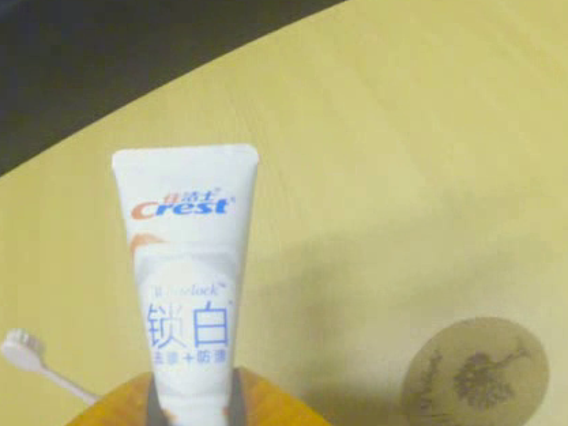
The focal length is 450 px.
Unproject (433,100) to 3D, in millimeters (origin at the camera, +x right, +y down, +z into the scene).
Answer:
(130, -104, 342)

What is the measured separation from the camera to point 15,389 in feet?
1.06

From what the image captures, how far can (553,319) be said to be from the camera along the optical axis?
0.23m

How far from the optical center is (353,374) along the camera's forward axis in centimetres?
26.1

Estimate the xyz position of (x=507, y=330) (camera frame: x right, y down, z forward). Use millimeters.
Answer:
(144, 82, 242)

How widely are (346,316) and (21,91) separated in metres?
0.52

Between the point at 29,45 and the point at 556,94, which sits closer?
the point at 556,94

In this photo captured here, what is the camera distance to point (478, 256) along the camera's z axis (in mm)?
269

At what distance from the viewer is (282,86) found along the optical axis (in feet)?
1.36

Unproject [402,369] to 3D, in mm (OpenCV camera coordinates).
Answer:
(78, 110, 253)

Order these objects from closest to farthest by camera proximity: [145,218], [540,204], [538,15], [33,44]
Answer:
[145,218] → [540,204] → [538,15] → [33,44]

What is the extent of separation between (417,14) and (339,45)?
96 mm

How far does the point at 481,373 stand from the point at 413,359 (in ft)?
0.15

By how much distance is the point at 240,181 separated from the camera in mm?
112

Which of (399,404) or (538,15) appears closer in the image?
(399,404)

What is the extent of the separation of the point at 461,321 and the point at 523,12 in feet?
1.12

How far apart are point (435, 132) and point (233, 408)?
0.932 ft

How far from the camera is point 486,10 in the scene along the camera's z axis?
1.214ft

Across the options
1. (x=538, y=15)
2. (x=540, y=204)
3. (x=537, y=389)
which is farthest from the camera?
(x=538, y=15)

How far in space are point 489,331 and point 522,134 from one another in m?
0.17

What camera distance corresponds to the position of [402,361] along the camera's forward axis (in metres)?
0.26

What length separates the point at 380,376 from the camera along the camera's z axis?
0.26 m

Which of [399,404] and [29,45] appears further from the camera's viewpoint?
[29,45]
